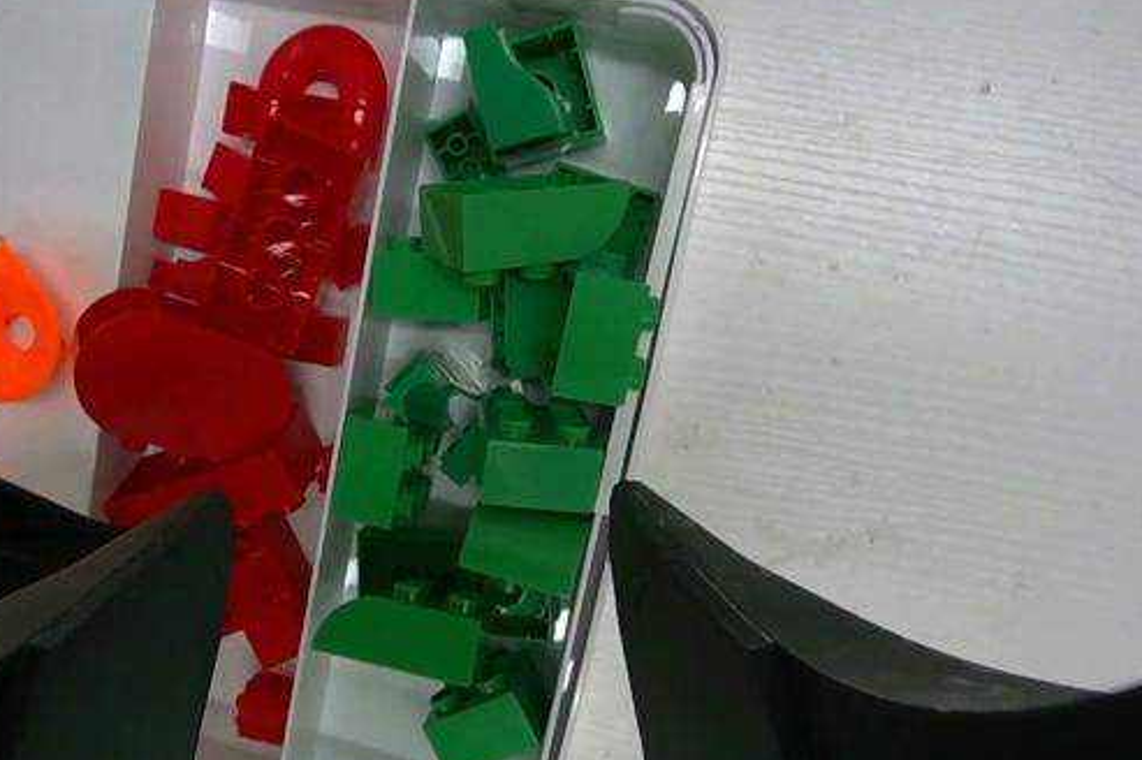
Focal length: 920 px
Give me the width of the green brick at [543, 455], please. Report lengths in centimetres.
about 3.2 centimetres

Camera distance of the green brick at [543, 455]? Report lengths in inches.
about 9.6 inches

